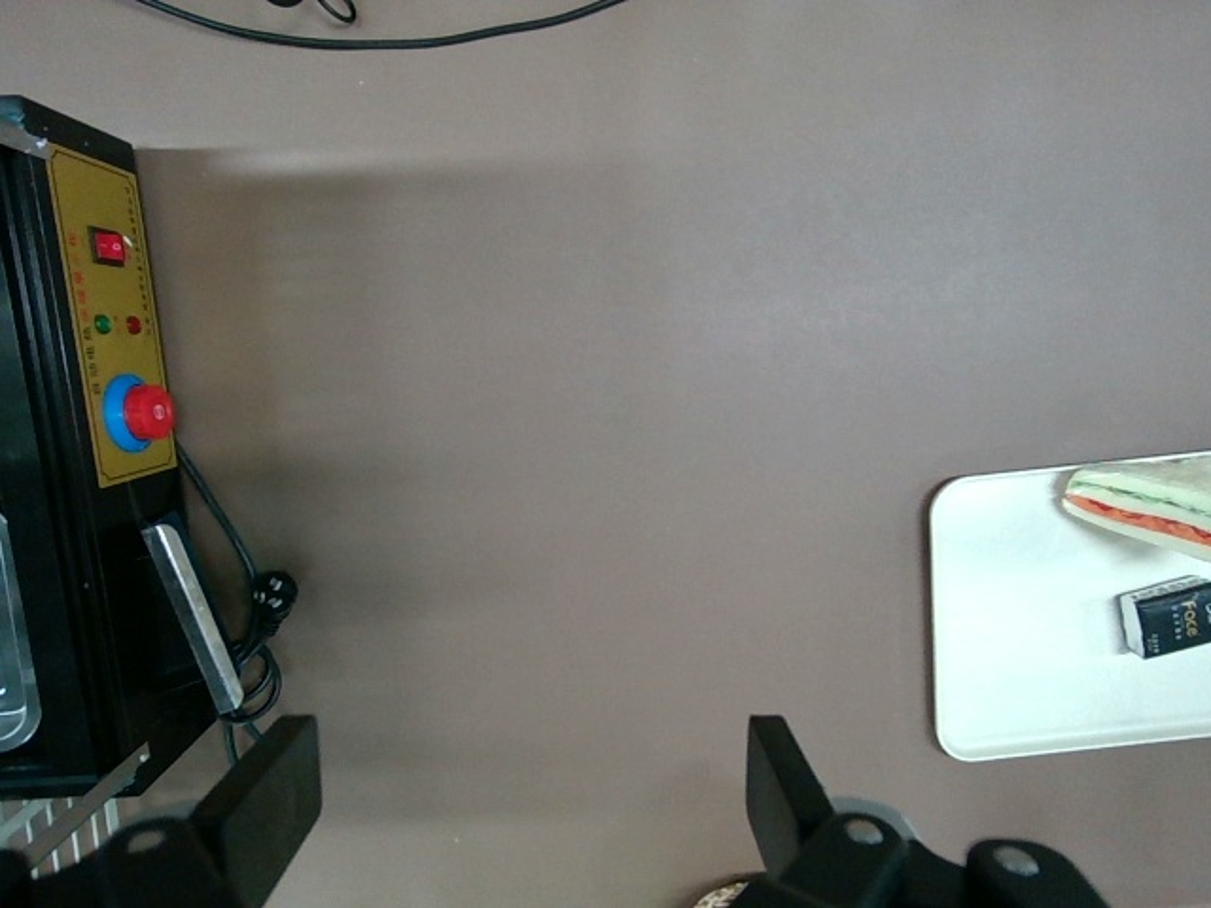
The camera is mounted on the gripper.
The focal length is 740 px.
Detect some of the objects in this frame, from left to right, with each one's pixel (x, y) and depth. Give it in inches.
1. metal wire rack: [52, 835]; 16.1 in
2. black power cord: [273, 594]; 22.2 in
3. white rectangular tray: [1032, 657]; 24.4 in
4. sandwich: [1157, 502]; 20.9 in
5. small black box: [1174, 615]; 23.1 in

